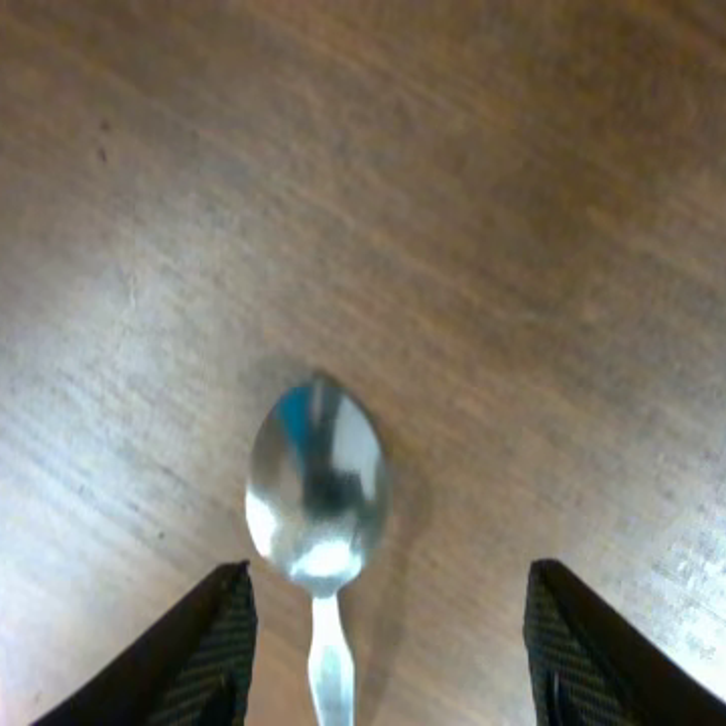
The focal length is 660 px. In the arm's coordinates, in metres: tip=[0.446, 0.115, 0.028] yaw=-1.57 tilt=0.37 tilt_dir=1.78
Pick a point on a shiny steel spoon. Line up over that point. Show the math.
Shiny steel spoon: at (319, 480)
Spot straight below the gripper: (455, 459)
Offset right in the image ≈ -0.025 m
Offset up in the image ≈ -0.006 m
Image right, in the arm's axes = (cos(yaw), sin(yaw)) = (cos(-1.57), sin(-1.57)) = (0.001, -1.000)
Image up, in the arm's axes = (-sin(yaw), cos(yaw)) = (1.000, 0.001)
Move = offset right × image right + offset up × image up = -0.025 × (0.001, -1.000) + (-0.006) × (1.000, 0.001) = (-0.006, 0.025) m
Target = tip + move = (0.446, 0.115) + (-0.006, 0.025) = (0.440, 0.140) m
Length of the move = √((-0.006)² + 0.025²) = 0.026 m
Lined up before moving (within 0.02 m)? 0.026 ≥ 0.02, so no
